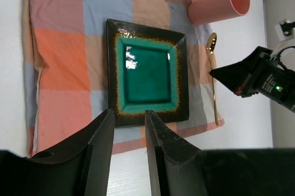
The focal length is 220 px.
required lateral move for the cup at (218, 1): right
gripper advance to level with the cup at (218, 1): 36.8cm
